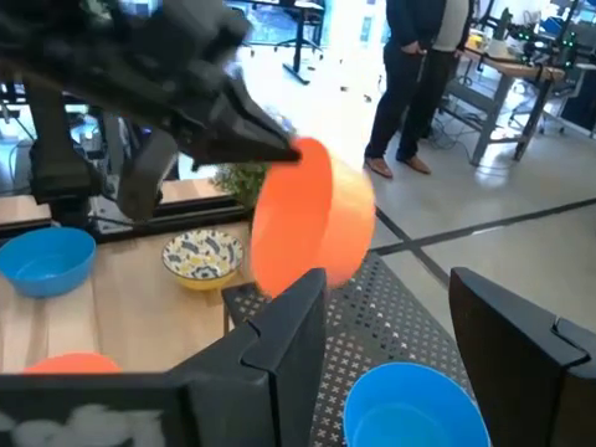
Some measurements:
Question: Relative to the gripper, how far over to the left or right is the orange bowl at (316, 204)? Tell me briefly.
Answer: Should be 1.8 in left.

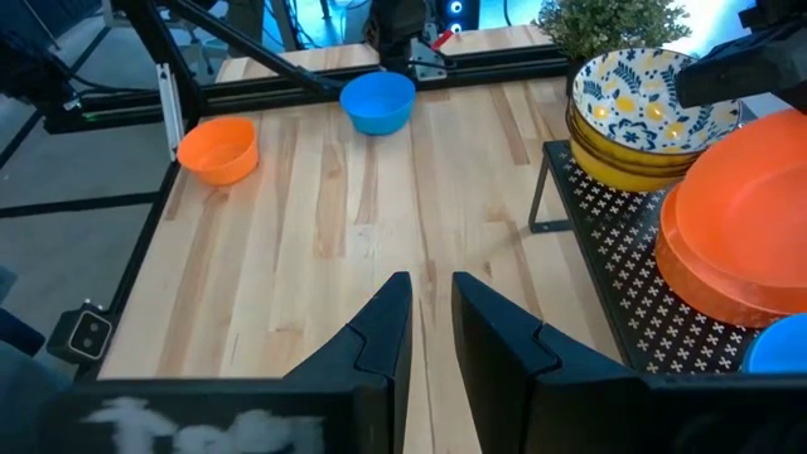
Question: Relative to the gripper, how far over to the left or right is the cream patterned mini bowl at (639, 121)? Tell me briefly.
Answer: Should be 7.9 in right.

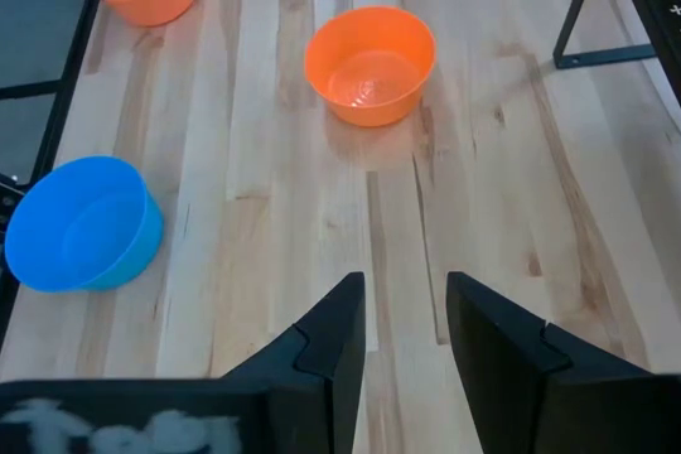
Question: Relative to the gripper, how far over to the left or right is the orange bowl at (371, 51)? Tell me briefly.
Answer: Should be 0.6 in left.

